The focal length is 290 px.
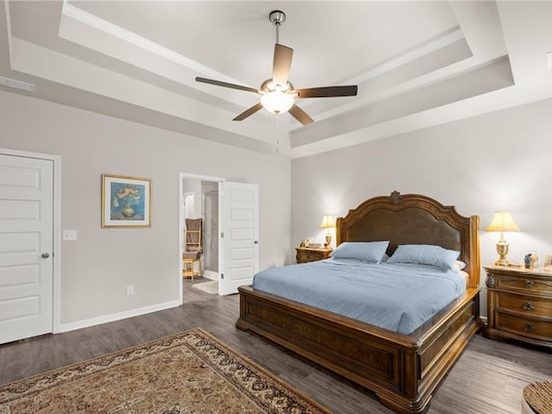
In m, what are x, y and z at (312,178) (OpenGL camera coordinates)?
(0.75, 0.59, -5.86)

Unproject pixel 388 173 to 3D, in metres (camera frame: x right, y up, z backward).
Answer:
(1.84, 0.55, -4.63)

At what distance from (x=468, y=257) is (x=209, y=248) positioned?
525 cm

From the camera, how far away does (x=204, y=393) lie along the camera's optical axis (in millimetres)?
2221

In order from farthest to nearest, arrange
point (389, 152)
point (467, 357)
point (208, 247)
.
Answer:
point (208, 247), point (389, 152), point (467, 357)

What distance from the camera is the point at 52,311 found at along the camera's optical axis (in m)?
3.42

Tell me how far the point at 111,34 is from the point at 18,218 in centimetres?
223

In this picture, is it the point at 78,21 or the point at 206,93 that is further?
the point at 206,93

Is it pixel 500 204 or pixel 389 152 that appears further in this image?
pixel 389 152

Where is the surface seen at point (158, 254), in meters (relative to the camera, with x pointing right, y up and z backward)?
(-1.75, -0.71, -4.36)

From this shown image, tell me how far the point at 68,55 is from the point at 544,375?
544cm

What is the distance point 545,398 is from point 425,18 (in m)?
2.99

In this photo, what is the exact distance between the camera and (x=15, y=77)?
2.93 m

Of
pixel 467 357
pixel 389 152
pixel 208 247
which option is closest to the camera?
pixel 467 357

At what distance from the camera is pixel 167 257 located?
4.45 meters

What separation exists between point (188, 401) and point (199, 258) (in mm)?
4778

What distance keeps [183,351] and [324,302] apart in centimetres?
151

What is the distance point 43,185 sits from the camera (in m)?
3.41

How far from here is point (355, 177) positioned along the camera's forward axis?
5.09 metres

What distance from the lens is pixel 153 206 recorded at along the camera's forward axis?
4.31 m

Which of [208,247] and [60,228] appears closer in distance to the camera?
[60,228]

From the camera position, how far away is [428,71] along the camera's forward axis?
3.17 meters

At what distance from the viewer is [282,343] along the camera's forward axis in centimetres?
288
